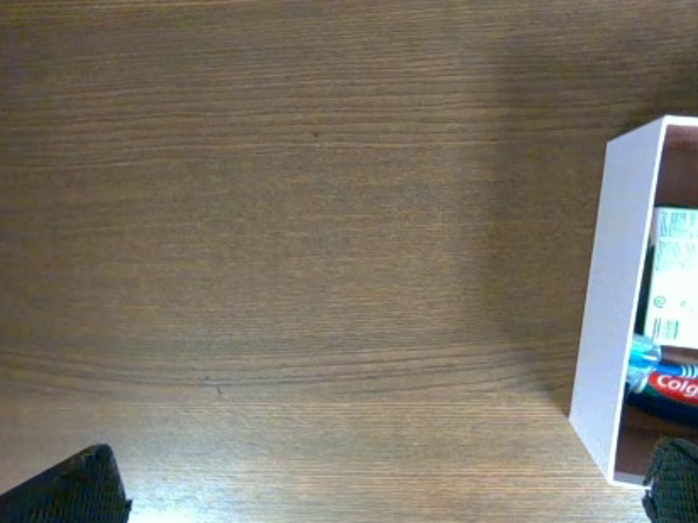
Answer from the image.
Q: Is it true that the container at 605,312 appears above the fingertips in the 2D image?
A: yes
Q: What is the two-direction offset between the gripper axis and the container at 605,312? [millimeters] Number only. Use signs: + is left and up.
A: -124, -87
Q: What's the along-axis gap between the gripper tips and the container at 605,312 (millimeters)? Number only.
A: 209
